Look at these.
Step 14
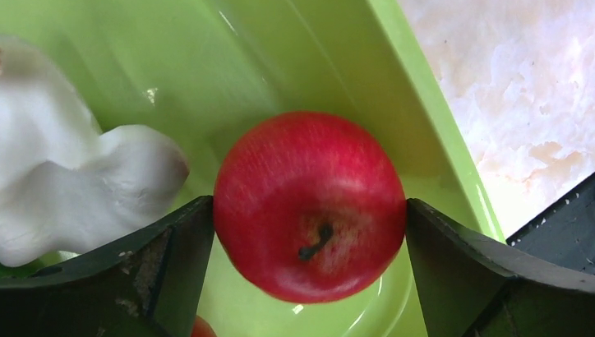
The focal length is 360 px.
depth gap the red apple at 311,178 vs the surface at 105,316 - 4.5 cm.
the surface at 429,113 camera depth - 11.2 cm.
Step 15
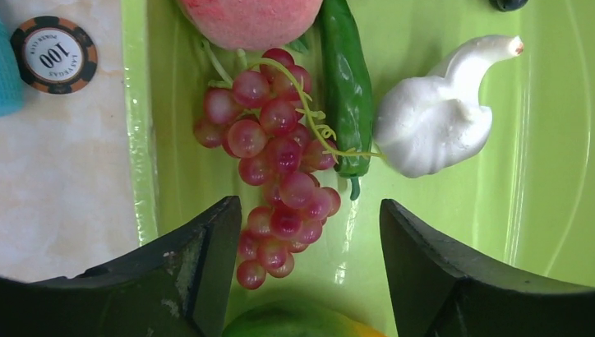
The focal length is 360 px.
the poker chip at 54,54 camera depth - 18.6 cm.
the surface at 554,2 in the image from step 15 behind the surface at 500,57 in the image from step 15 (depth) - 4.5 cm.
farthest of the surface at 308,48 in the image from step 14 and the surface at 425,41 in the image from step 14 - The surface at 425,41 in the image from step 14.
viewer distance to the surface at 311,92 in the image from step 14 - 16.0 cm.
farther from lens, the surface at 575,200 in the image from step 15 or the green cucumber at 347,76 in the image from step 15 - The surface at 575,200 in the image from step 15.
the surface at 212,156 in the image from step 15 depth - 21.3 cm.
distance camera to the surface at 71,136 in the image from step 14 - 11.9 cm.
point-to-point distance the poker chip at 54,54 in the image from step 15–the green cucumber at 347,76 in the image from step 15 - 15.5 cm.
